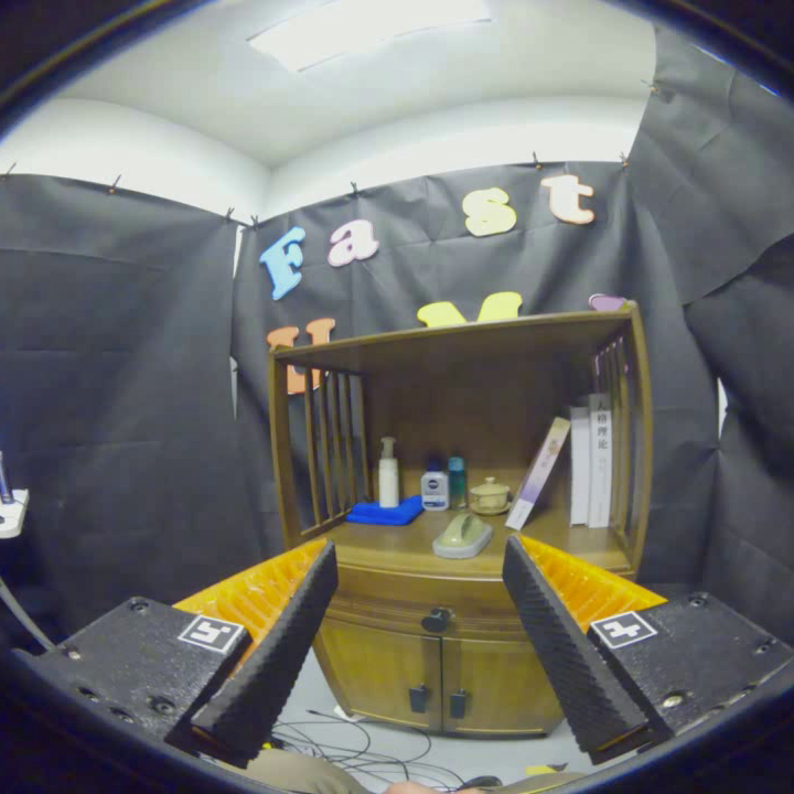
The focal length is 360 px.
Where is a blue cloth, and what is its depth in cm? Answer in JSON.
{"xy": [389, 516], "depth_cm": 69.3}
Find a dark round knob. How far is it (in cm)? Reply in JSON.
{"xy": [438, 619], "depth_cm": 41.9}
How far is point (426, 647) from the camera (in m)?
0.430
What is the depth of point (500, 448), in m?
0.773
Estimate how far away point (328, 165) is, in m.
1.957
